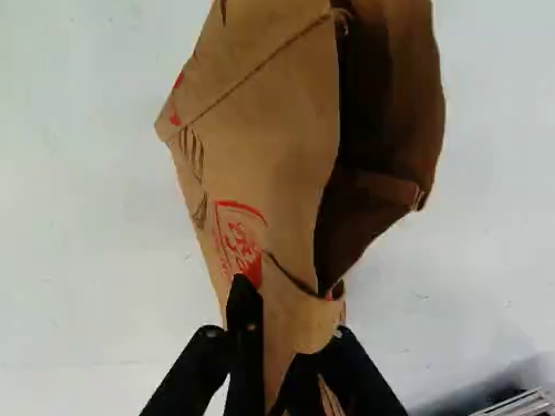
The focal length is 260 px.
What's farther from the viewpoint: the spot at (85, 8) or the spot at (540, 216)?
the spot at (540, 216)
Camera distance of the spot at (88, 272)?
approximately 16.3 inches
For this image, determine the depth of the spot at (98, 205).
approximately 15.2 inches
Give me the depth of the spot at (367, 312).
approximately 16.5 inches
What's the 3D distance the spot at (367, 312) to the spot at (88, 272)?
approximately 18.0 inches
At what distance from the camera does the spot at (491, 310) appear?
approximately 16.4 inches
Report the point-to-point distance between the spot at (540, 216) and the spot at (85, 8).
approximately 26.2 inches
